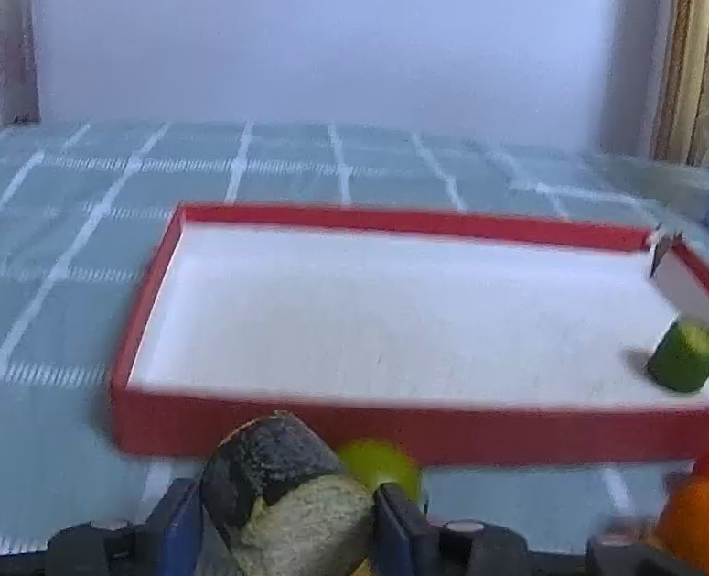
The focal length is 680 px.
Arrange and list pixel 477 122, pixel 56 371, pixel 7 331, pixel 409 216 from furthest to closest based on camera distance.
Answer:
pixel 477 122, pixel 409 216, pixel 7 331, pixel 56 371

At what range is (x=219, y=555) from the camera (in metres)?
0.20

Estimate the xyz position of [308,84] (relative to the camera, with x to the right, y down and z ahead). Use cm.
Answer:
(-7.8, -36.8, 119.7)

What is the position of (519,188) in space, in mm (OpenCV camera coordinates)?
(146, -89, 590)

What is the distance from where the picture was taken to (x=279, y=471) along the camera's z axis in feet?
0.44

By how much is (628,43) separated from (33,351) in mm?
1098

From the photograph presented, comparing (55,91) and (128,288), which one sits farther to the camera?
(55,91)

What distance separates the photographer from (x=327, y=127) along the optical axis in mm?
718

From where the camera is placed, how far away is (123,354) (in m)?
0.24

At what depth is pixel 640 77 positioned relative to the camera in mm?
1091

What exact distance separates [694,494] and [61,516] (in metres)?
0.21

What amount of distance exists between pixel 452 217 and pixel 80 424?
0.25 metres

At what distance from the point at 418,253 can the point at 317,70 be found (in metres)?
0.86

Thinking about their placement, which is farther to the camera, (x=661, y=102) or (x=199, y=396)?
(x=661, y=102)

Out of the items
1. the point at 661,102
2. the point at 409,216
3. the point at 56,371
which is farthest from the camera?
the point at 661,102

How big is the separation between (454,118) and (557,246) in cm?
81.3

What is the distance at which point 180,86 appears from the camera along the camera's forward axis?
123.3 cm

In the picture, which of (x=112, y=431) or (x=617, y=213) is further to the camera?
(x=617, y=213)

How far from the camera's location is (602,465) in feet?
0.86

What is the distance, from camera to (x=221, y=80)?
121.7 centimetres

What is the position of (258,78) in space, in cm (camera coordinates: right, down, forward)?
(-17.0, -38.6, 120.5)

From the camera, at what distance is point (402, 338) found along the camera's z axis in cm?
33.5

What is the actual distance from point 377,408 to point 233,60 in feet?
3.59
